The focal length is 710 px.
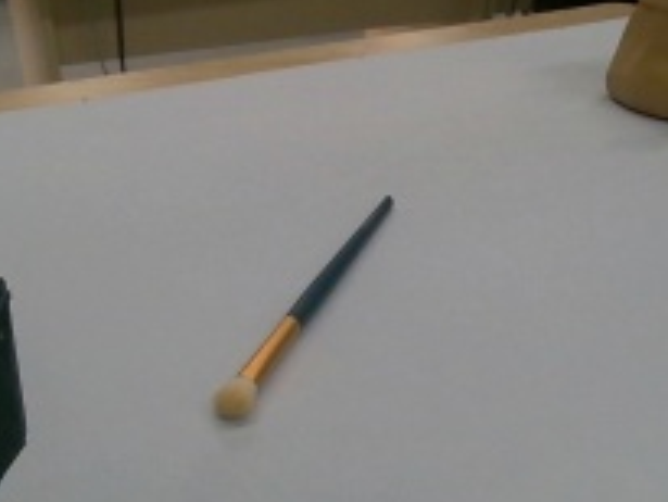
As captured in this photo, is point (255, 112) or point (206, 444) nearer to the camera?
point (206, 444)

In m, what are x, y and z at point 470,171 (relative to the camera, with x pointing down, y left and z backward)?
(-0.040, -0.070, -0.371)

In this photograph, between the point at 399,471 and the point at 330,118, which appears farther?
the point at 330,118

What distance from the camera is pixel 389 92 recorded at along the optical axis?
46.6cm

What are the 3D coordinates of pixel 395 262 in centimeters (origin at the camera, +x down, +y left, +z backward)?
(0.5, -2.5, -29.4)

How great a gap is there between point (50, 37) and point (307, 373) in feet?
4.920

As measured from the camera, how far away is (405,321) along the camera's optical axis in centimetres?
26.1

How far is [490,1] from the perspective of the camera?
2037 millimetres

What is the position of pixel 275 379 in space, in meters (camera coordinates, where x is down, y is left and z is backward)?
(0.042, 0.020, -0.230)

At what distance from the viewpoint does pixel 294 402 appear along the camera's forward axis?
22.2cm

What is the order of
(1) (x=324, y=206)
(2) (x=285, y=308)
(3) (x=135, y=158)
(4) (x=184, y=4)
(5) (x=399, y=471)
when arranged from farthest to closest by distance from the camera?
(4) (x=184, y=4) > (3) (x=135, y=158) > (1) (x=324, y=206) > (2) (x=285, y=308) > (5) (x=399, y=471)

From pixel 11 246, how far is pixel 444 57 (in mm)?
352

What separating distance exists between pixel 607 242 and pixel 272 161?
16.7 centimetres

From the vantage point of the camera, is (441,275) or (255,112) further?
(255,112)

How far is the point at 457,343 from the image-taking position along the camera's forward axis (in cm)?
25.2

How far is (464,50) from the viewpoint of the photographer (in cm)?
54.8

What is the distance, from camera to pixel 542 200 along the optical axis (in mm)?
349

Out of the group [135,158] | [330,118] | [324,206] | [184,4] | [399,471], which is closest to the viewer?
[399,471]

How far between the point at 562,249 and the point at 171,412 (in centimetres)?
18.3

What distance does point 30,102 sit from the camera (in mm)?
481

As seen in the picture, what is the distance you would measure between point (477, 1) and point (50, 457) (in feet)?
6.750

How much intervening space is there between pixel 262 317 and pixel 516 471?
0.104 meters

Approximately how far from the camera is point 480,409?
0.735 feet
